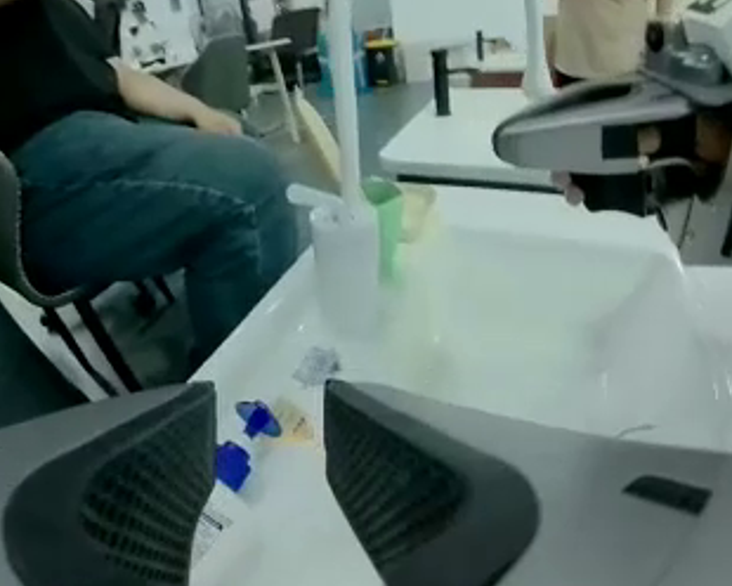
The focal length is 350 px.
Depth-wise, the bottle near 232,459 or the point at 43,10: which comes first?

The bottle near 232,459 is closer to the camera.

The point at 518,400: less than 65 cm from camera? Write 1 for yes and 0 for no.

1

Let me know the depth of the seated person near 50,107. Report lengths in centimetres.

Looks like 36.6 cm.

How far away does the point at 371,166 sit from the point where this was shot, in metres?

Roughly 2.080 m from the viewpoint.

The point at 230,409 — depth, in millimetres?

It's 269 mm away.

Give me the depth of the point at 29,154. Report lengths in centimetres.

That's 33.9 cm.

